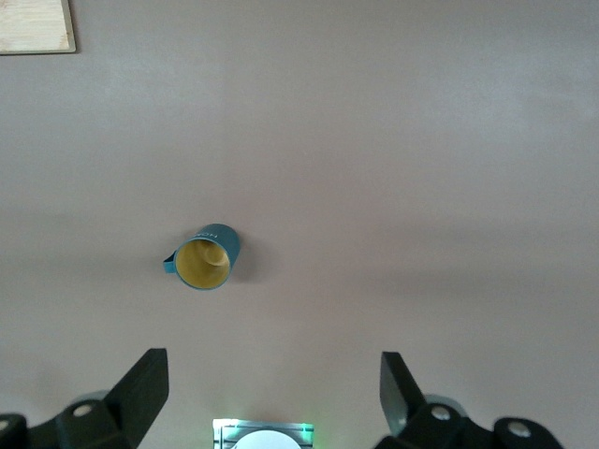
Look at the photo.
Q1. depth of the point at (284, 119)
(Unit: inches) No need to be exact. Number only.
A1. 22

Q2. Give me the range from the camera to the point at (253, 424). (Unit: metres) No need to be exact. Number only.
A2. 0.71

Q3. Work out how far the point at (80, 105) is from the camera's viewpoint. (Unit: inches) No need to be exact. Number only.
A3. 22

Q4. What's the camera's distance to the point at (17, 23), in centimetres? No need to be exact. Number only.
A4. 52

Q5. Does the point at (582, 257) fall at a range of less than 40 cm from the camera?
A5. No.

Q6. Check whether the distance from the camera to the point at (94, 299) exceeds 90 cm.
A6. No.

